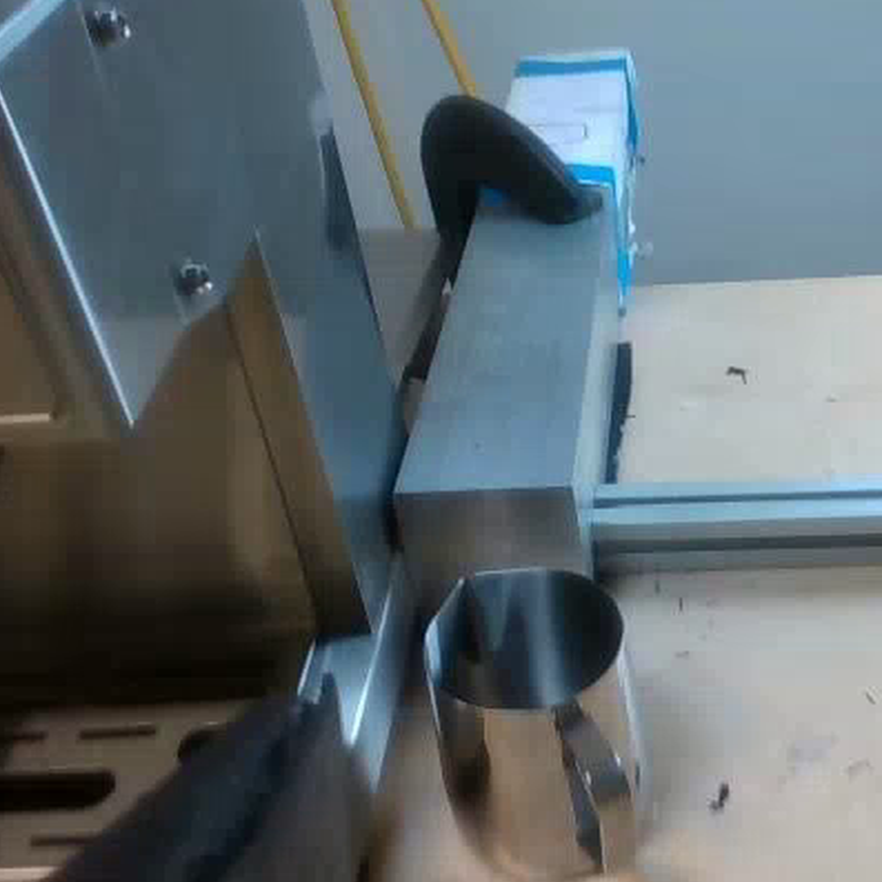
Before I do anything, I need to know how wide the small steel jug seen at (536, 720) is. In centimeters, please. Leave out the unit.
6.9
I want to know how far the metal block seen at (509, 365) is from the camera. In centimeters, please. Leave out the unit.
63.8
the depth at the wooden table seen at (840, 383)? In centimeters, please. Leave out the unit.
74.4
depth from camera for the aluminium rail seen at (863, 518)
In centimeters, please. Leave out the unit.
60.6
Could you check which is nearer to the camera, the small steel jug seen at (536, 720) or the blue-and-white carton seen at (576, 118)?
small steel jug
